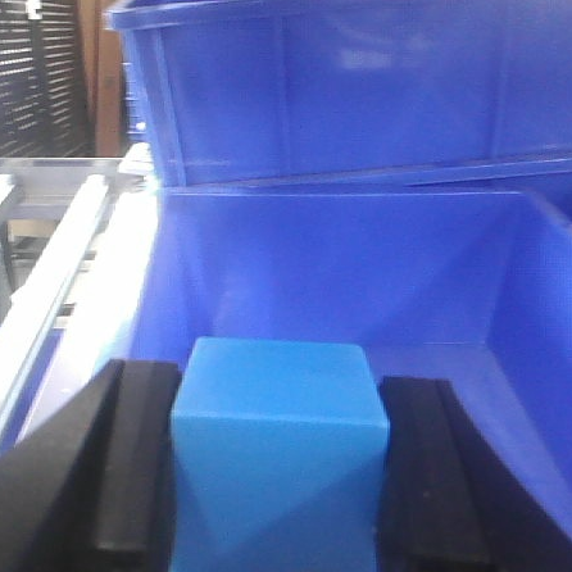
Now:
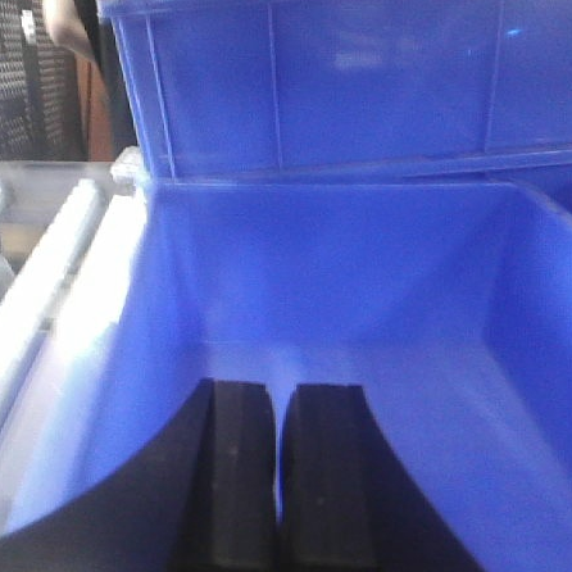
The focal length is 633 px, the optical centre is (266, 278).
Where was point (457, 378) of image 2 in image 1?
[462, 383]
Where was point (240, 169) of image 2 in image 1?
[249, 177]
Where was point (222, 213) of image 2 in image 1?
[231, 220]
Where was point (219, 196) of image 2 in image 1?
[228, 204]
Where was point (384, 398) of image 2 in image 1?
hidden
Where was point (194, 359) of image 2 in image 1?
hidden
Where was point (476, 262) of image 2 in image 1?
[482, 268]
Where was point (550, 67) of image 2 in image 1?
[559, 75]
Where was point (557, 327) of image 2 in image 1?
[561, 337]
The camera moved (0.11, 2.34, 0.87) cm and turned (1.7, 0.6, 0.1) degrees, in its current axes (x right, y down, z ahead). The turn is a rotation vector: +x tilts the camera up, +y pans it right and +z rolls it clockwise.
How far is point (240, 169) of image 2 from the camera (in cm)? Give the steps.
Same point in image 1: (249, 177)
Lens distortion: small
Without the rotation = (249, 177) rotated by (-1.7, -0.6, -0.1) degrees = (242, 196)
Shift in y = 196 - 169 = 27 px
Pixels from centre = 196 - 278 = -82 px
Depth = (focal length * move down - pixels from centre * move ahead) / shift = (633 * 2.34 - (-82) * 0.87) / 27 = (1481.22 - (-71.34)) / 27 = 1552.56 / 27 = 57.5 cm
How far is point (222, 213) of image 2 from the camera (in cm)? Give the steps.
Same point in image 1: (231, 220)
Lens distortion: small
Without the rotation = (231, 220) rotated by (-1.7, -0.6, -0.1) degrees = (224, 239)
Shift in y = 239 - 213 = 26 px
Pixels from centre = 239 - 278 = -39 px
Depth = (focal length * move down - pixels from centre * move ahead) / shift = (633 * 2.34 - (-39) * 0.87) / 26 = (1481.22 - (-33.93)) / 26 = 1515.15 / 26 = 58.3 cm
